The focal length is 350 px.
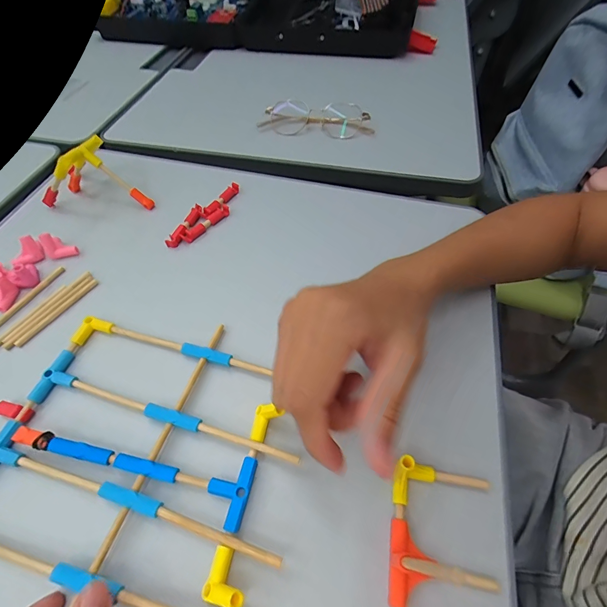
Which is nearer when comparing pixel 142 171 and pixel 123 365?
pixel 123 365

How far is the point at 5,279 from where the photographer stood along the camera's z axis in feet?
0.999

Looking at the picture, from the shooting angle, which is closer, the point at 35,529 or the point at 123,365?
the point at 35,529

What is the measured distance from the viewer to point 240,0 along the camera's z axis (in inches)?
26.04

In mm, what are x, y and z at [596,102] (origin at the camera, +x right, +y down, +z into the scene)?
(421, -289, 503)

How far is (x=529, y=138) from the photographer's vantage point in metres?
0.605

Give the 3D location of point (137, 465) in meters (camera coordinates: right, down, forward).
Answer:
(-0.106, 0.103, 0.222)

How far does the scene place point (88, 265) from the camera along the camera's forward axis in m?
0.329

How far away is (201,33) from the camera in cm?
61.0

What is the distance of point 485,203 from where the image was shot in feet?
2.306

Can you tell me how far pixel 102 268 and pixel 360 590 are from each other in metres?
0.322

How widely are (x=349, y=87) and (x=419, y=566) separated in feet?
2.154

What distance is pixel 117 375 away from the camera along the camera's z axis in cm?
27.4

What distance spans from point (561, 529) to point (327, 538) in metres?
0.251

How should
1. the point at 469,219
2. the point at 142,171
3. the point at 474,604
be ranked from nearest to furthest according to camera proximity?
the point at 474,604 < the point at 469,219 < the point at 142,171

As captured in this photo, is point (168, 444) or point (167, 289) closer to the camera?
point (168, 444)

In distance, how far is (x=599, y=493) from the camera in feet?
1.066

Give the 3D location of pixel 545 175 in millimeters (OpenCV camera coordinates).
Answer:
(389, -206, 561)

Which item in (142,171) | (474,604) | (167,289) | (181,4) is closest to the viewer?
(474,604)

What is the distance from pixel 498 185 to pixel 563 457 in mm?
485

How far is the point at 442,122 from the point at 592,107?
0.204 metres

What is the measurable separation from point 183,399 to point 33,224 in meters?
0.267

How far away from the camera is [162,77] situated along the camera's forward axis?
0.593 m
